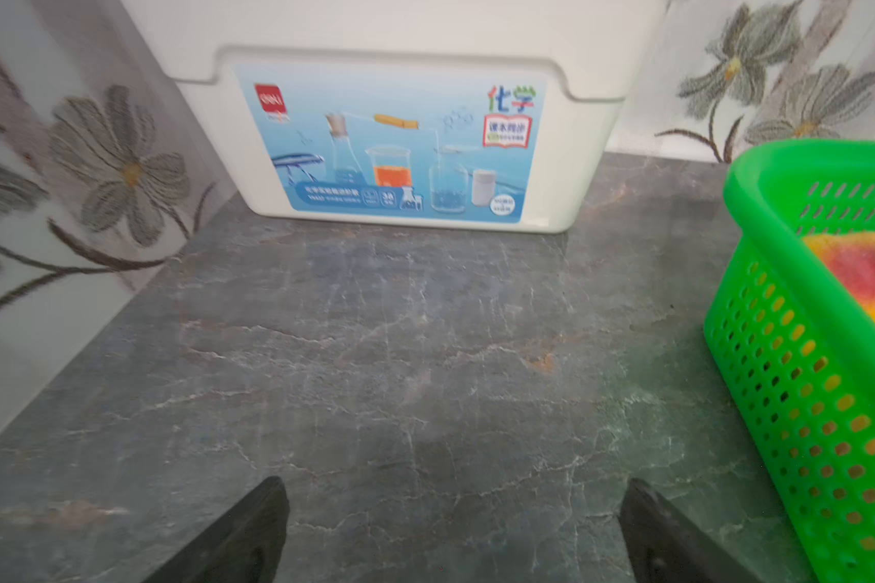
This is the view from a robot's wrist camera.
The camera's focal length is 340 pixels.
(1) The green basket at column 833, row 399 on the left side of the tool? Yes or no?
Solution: no
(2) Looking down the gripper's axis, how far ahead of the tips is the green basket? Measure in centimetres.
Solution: around 3.8 centimetres
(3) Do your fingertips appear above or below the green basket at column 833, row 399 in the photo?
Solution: below
